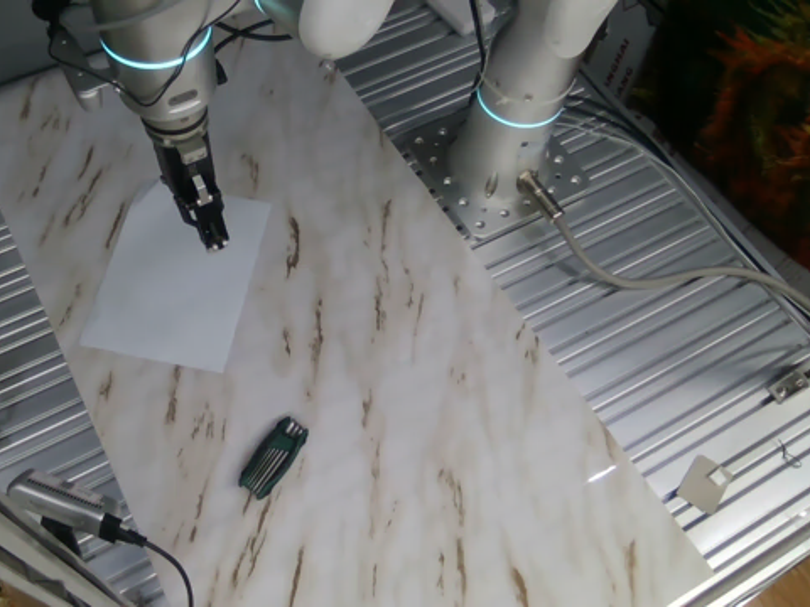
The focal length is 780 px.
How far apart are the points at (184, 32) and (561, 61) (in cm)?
53.0
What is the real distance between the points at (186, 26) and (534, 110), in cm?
56.6
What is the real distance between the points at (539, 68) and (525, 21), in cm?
6.7
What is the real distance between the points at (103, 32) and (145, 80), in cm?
5.4
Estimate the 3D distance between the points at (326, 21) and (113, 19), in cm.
17.7
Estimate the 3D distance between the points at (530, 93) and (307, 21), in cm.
50.0
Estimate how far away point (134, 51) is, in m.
0.670
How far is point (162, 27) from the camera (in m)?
0.649
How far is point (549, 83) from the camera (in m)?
1.015
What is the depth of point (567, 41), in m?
0.947
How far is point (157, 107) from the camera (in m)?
0.731
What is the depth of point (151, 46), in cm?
66.3
